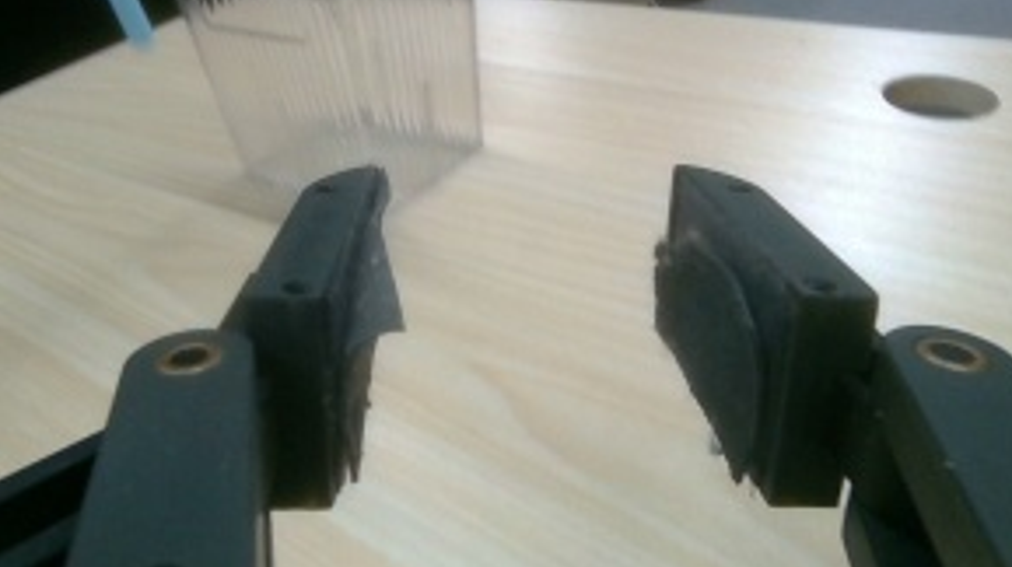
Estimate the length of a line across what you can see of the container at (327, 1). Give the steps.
Actual size ≈ 12.1 cm
Edge pixels: (206, 59), (475, 42)
Size in pixels = sqrt((475 - 206)^2 + (59 - 42)^2) = 270 px
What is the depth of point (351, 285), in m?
0.08
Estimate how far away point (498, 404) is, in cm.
24.2
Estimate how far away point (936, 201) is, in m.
0.30
